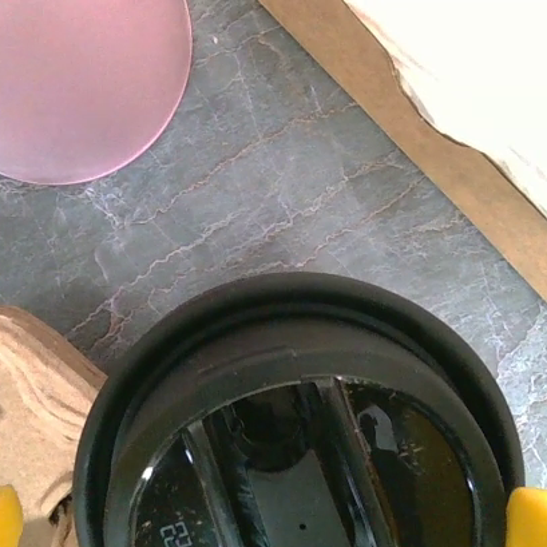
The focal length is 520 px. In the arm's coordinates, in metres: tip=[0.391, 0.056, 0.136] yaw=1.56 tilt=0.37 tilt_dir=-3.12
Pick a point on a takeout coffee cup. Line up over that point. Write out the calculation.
Takeout coffee cup: pixel (298, 456)
Where the gripper would land: (265, 508)
Offset right in the picture: about 0.006 m
Offset up in the picture: about 0.009 m
Picture right, in the arm's axes = (cos(yaw), sin(yaw)) = (cos(1.56), sin(1.56)) = (0.011, 1.000)
Picture up, in the arm's axes = (-sin(yaw), cos(yaw)) = (-1.000, 0.011)
Move = offset right * picture right + offset up * picture up = 0.006 * (0.011, 1.000) + 0.009 * (-1.000, 0.011) = (-0.009, 0.006) m
Goal = tip + move = (0.391, 0.056) + (-0.009, 0.006) = (0.382, 0.062) m
Distance to move = sqrt((-0.009)^2 + 0.006^2) = 0.011 m
Lined up to begin with (within 0.02 m)? 0.011 < 0.02, so yes
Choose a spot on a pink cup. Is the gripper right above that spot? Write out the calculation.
Pink cup: pixel (32, 80)
Where the gripper would land: (265, 508)
Offset right in the picture: about -0.051 m
Offset up in the picture: about 0.084 m
Picture right, in the arm's axes = (cos(yaw), sin(yaw)) = (cos(1.56), sin(1.56)) = (0.011, 1.000)
Picture up, in the arm's axes = (-sin(yaw), cos(yaw)) = (-1.000, 0.011)
Move = offset right * picture right + offset up * picture up = -0.051 * (0.011, 1.000) + 0.084 * (-1.000, 0.011) = (-0.085, -0.050) m
Goal = tip + move = (0.391, 0.056) + (-0.085, -0.050) = (0.306, 0.006) m
Distance to move = sqrt((-0.085)^2 + (-0.050)^2) = 0.099 m
Lined up (within 0.02 m)? 0.099 >= 0.02, so no
